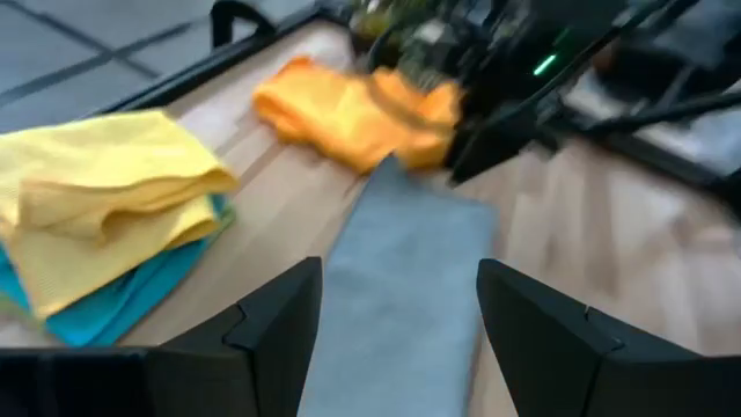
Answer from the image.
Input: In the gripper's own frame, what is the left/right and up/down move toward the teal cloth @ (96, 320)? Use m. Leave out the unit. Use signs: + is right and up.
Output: [-0.189, -0.092]
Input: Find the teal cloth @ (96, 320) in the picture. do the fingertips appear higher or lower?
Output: higher
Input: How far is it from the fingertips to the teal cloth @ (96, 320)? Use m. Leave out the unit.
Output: 0.235
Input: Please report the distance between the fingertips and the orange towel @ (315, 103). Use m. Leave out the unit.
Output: 0.406
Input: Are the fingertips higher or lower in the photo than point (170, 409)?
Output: higher
